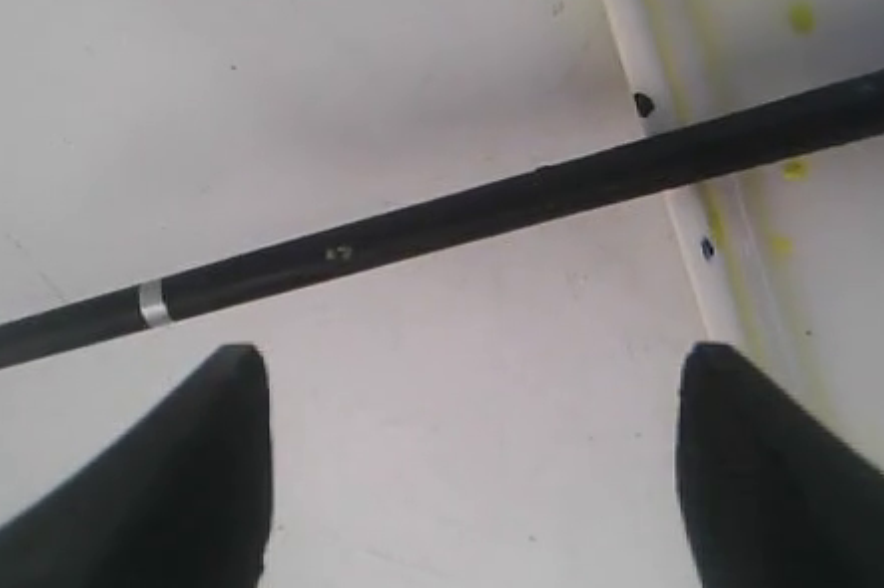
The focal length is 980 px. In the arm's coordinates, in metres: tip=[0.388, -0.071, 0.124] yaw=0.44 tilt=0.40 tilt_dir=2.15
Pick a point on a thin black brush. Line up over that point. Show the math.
Thin black brush: pixel (485, 206)
Spot straight below the gripper: (495, 308)
Error right in the image ≈ -0.002 m
Error up in the image ≈ 0.024 m
Image right, in the arm's axes = (cos(yaw), sin(yaw)) = (cos(0.44), sin(0.44)) = (0.905, 0.426)
Image up, in the arm's axes = (-sin(yaw), cos(yaw)) = (-0.426, 0.905)
Move = error right * image right + error up * image up = -0.002 * (0.905, 0.426) + 0.024 * (-0.426, 0.905) = (-0.012, 0.021) m
New position = tip + move = (0.388, -0.071) + (-0.012, 0.021) = (0.376, -0.050) m
Distance to move = sqrt((-0.012)^2 + 0.021^2) = 0.024 m
Lined up before moving (within 0.02 m)? 0.024 >= 0.02, so no
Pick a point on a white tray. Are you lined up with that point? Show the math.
White tray: pixel (657, 120)
Spot straight below the gripper: (495, 308)
Error right in the image ≈ 0.035 m
Error up in the image ≈ 0.042 m
Image right, in the arm's axes = (cos(yaw), sin(yaw)) = (cos(0.44), sin(0.44)) = (0.905, 0.426)
Image up, in the arm's axes = (-sin(yaw), cos(yaw)) = (-0.426, 0.905)
Move = error right * image right + error up * image up = 0.035 * (0.905, 0.426) + 0.042 * (-0.426, 0.905) = (0.014, 0.053) m
New position = tip + move = (0.388, -0.071) + (0.014, 0.053) = (0.402, -0.018) m
Distance to move = sqrt(0.014^2 + 0.053^2) = 0.055 m
Lined up (within 0.02 m)? 0.055 >= 0.02, so no
